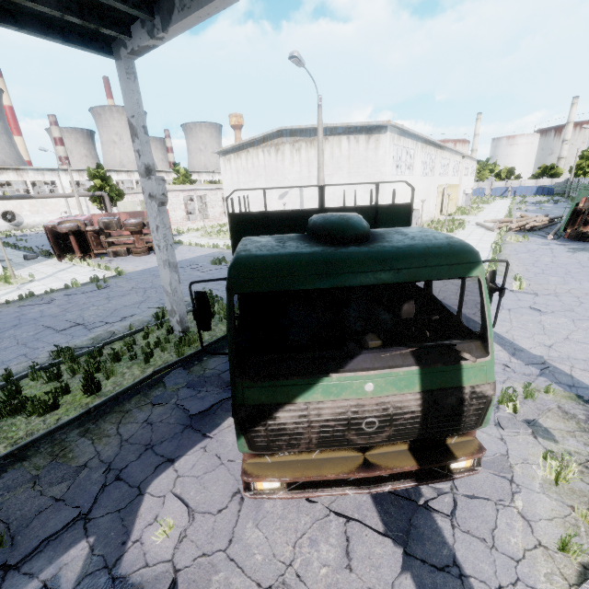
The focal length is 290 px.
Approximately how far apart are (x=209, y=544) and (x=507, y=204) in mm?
62573

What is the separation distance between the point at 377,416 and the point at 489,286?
2.16 metres

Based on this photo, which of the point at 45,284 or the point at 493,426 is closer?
the point at 493,426

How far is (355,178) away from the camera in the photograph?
21.4 metres

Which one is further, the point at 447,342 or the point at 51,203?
the point at 51,203

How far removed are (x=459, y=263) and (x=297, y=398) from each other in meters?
2.28

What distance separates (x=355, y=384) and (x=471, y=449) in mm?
1782

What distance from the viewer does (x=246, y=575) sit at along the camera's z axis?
3545 millimetres

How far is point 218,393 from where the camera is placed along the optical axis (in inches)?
268

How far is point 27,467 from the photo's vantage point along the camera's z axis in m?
5.16

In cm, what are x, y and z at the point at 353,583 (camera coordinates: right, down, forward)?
(69, 333, 340)

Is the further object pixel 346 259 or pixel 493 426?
pixel 493 426

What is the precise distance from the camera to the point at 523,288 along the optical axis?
39.3 feet

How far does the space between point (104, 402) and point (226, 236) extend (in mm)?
25273

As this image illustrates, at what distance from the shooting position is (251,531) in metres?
3.99

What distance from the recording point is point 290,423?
3098mm

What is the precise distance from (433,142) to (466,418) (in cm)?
3206

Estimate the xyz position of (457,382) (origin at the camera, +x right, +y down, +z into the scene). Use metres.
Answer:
(1.77, 0.95, 3.19)

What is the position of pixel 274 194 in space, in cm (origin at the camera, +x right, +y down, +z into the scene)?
(-175, -882, 2600)

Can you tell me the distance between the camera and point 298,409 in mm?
3080

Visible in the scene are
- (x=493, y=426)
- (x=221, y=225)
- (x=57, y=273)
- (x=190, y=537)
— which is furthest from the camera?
(x=221, y=225)

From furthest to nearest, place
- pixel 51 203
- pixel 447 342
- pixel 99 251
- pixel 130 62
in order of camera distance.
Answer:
pixel 51 203 → pixel 99 251 → pixel 130 62 → pixel 447 342

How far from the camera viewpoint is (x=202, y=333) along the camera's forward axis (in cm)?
931
